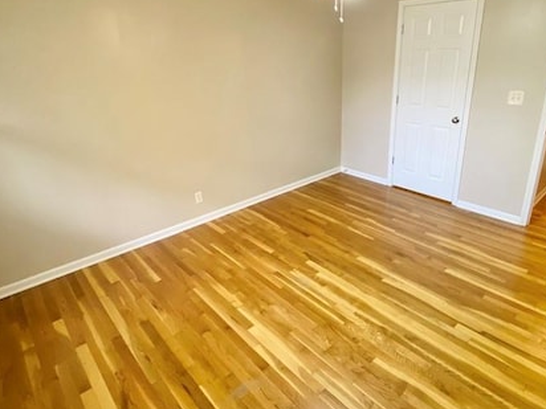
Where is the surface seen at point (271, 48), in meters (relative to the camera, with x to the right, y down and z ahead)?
(0.00, -1.60, 3.44)

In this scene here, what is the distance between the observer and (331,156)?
4.57 m

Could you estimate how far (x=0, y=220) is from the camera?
8.45 ft

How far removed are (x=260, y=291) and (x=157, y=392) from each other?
86 centimetres

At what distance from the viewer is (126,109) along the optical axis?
2795 mm

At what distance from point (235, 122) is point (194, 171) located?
2.05 ft

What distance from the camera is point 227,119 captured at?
338 cm

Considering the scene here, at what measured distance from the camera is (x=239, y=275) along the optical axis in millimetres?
2728

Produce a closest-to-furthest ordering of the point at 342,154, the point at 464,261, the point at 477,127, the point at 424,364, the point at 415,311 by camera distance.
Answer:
the point at 424,364, the point at 415,311, the point at 464,261, the point at 477,127, the point at 342,154

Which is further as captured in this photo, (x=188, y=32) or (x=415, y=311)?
(x=188, y=32)

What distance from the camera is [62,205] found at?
2776 mm

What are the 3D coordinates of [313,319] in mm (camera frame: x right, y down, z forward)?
(274, 712, 2250)

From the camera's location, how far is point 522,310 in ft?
7.03

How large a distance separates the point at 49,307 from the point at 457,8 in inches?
161

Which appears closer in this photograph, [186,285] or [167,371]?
[167,371]

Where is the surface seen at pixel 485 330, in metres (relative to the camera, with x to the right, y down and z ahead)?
(1.28, 0.75, 2.03)

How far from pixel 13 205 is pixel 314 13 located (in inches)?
127

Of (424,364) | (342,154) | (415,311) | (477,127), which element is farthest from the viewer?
(342,154)

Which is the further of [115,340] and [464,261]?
[464,261]

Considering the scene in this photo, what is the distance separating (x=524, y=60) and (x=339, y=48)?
2.03 meters

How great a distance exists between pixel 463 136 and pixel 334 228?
1613mm

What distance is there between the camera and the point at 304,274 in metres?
2.67

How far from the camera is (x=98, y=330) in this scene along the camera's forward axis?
2.34m
